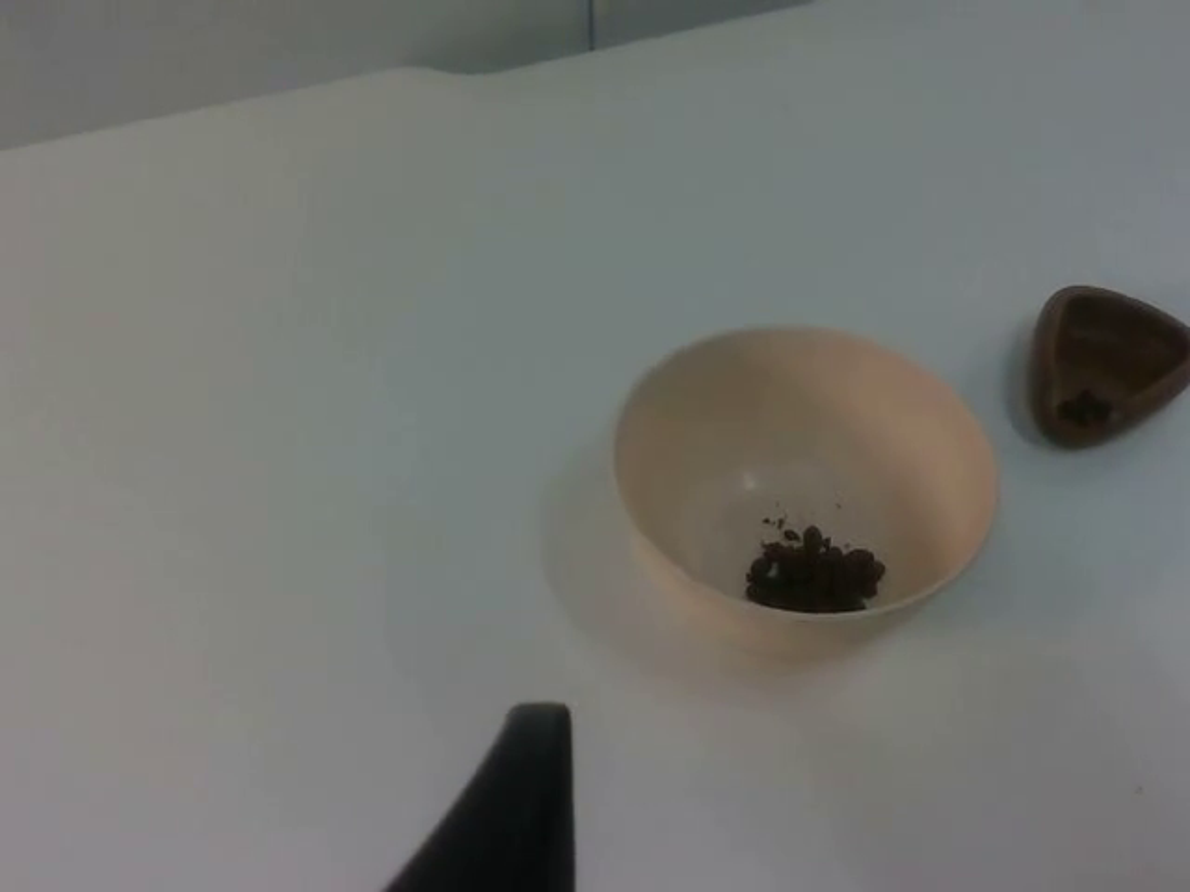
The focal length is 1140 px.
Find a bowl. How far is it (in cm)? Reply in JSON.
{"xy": [757, 428], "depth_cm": 49.7}
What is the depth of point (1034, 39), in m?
0.760
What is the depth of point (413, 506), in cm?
50.0
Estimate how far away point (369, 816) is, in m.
0.408
